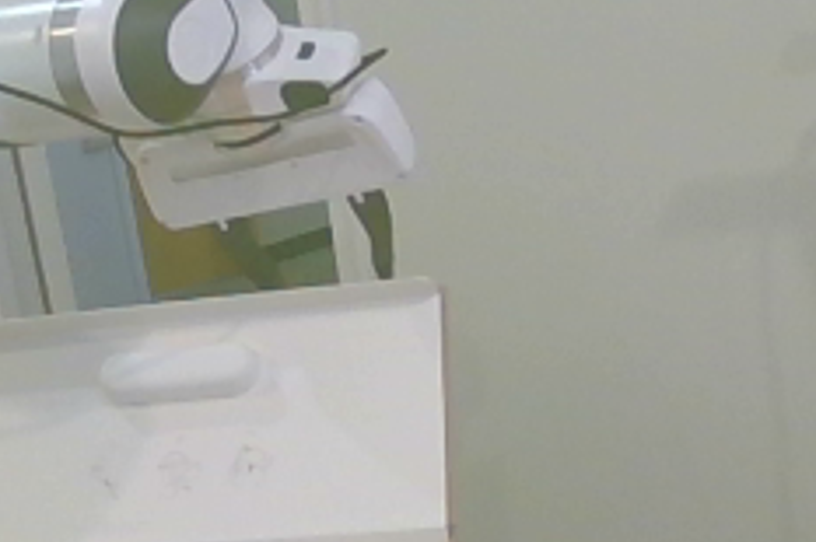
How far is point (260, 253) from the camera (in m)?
1.027
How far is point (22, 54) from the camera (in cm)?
81.3
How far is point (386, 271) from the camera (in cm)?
102.2
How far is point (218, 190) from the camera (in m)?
0.983
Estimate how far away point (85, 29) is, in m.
0.790
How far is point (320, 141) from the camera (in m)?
0.946
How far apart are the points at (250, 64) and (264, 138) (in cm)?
5.7
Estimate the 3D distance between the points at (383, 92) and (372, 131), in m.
0.030
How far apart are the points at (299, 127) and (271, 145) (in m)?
0.037
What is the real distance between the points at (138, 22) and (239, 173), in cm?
19.8
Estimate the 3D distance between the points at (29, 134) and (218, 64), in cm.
12.6
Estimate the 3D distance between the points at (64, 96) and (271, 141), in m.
0.167
